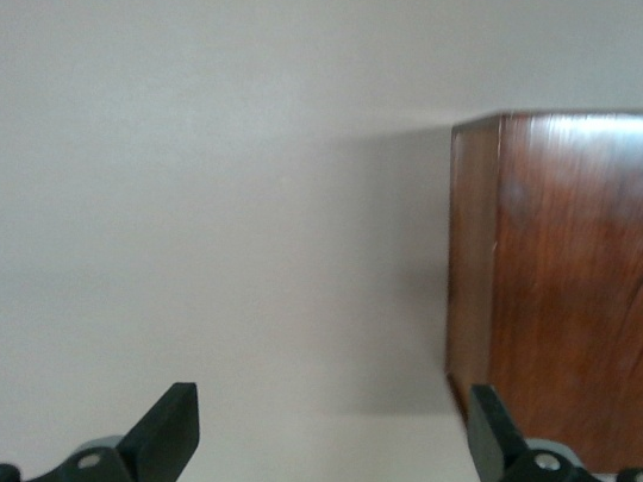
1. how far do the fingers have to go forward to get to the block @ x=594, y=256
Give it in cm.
24.4
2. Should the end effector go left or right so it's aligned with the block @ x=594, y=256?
right
